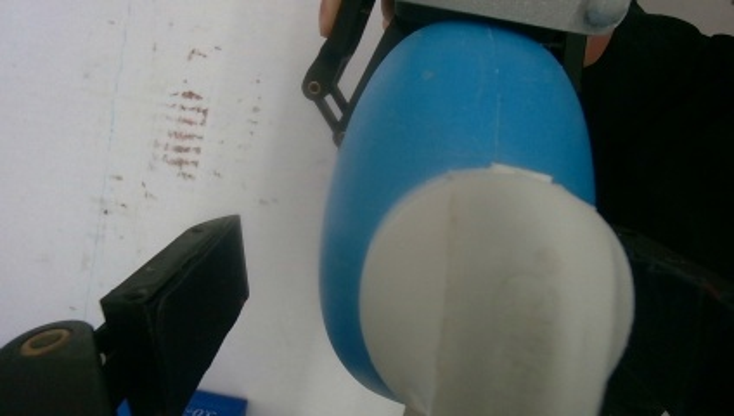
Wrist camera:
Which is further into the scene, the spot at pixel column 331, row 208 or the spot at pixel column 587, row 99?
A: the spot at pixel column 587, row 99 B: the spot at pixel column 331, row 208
A
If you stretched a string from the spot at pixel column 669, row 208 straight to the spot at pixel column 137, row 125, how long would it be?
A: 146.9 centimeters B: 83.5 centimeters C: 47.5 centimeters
C
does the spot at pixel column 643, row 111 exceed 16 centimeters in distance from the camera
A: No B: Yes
B
